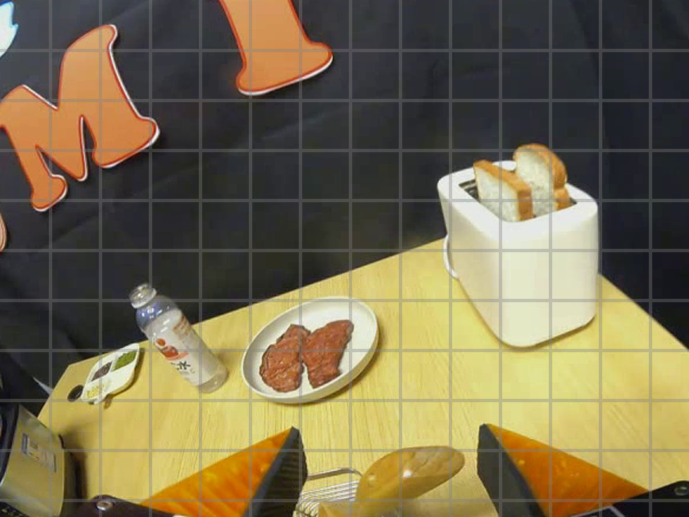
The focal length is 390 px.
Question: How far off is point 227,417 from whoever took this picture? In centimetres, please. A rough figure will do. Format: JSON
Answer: {"result_cm": 45}

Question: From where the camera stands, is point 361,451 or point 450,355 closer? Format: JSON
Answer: {"result": "point 361,451"}

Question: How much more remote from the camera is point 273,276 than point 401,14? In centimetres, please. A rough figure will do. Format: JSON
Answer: {"result_cm": 23}

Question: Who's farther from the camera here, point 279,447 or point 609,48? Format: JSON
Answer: {"result": "point 609,48"}

